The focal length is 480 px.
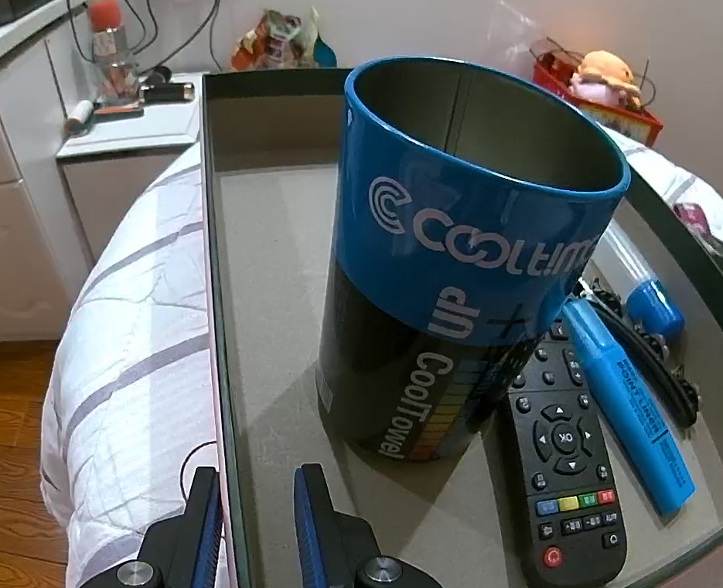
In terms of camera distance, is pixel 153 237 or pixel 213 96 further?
pixel 213 96

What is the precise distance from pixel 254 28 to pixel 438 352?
1.139 m

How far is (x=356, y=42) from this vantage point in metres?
1.060

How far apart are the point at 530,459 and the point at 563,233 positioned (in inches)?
3.64

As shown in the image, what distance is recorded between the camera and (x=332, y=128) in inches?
10.81

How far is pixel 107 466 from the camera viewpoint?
137 mm

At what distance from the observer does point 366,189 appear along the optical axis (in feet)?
0.301

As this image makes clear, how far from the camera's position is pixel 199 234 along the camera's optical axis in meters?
0.222

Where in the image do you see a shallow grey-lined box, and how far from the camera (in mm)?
[267, 252], 216 mm

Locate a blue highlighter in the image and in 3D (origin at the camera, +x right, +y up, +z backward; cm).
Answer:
[629,407], at (11.2, -4.0, -16.9)

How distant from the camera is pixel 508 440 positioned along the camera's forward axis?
0.512 ft

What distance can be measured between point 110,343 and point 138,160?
2.538ft

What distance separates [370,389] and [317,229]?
12.3 centimetres

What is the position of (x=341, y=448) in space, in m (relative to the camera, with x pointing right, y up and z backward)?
(-0.006, -0.051, -0.154)

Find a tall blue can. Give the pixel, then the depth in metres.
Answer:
[459, 283], 0.092 metres

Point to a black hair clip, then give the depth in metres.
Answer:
(653, 360), 0.194 metres

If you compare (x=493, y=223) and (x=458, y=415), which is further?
(x=458, y=415)

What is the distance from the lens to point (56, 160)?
30.87 inches

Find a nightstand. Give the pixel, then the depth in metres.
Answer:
[128, 136], 0.822 metres

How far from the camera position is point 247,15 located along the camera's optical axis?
38.56 inches

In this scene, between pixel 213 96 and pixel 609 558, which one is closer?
pixel 609 558

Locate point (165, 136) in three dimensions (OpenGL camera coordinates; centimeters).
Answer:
(-35.5, 31.1, -82.3)

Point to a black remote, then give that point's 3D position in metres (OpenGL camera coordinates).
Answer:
(567, 469), at (0.073, -0.056, -0.145)
